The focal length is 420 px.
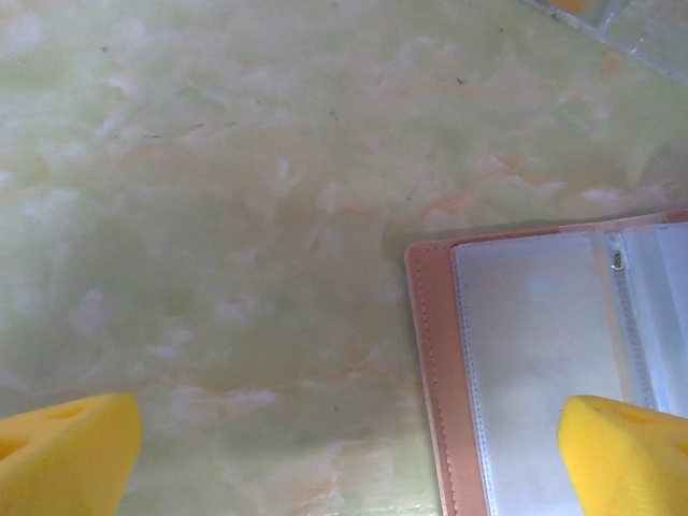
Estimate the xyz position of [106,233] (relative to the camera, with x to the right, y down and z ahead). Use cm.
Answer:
(-8.4, -0.8, 14.8)

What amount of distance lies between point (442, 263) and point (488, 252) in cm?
1.7

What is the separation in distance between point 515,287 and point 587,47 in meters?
0.11

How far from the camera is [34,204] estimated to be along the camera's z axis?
148mm

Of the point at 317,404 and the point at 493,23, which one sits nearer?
the point at 317,404

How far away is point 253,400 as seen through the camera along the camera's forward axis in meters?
0.14

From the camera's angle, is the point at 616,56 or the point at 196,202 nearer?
the point at 196,202

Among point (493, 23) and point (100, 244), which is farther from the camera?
point (493, 23)

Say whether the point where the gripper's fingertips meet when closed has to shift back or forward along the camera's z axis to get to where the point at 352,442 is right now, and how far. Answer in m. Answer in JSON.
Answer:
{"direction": "forward", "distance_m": 0.049}

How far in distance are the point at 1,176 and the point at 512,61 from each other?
0.652 ft

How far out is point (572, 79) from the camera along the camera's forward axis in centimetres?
17.3

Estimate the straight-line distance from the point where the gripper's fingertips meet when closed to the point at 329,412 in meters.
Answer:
0.06

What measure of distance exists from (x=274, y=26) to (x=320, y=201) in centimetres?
7.4

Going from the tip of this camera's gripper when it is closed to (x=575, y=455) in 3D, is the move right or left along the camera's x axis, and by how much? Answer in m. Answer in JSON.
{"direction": "right", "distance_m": 0.048}

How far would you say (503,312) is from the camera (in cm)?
15.1

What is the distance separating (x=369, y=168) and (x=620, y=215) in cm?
10.1

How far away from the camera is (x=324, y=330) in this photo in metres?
0.15

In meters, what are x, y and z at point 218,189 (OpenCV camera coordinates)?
(-0.046, -0.025, 0.154)

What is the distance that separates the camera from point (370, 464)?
0.14 metres

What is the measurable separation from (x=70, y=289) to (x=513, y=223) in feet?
0.53

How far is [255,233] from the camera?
0.501ft

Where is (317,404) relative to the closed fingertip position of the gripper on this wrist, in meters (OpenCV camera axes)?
(-0.010, 0.021, 0.050)

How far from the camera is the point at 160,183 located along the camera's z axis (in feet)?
0.50

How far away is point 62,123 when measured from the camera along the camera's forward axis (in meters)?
0.15

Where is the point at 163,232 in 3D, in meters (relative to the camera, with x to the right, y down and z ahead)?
(-0.064, -0.009, 0.150)
